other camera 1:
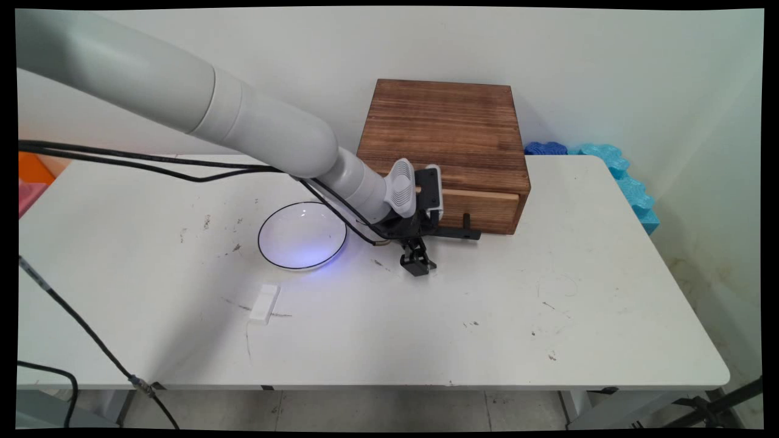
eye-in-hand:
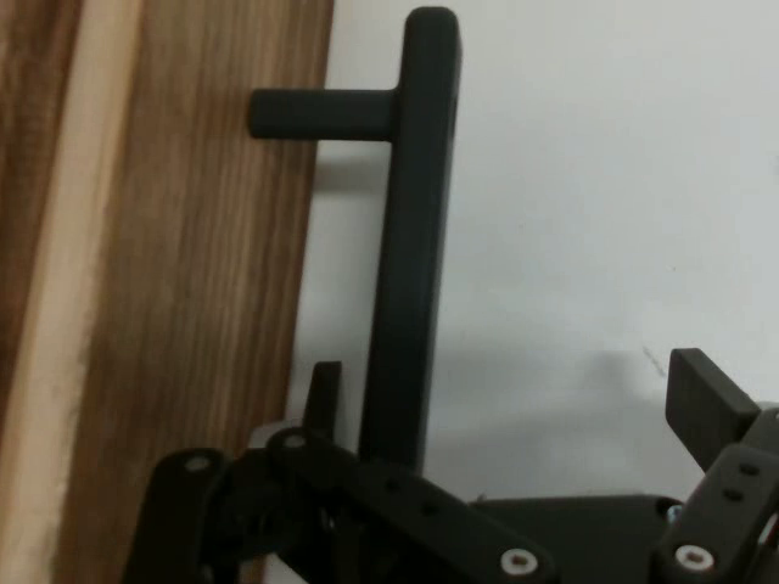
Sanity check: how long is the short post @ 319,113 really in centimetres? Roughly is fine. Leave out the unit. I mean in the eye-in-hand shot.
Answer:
4
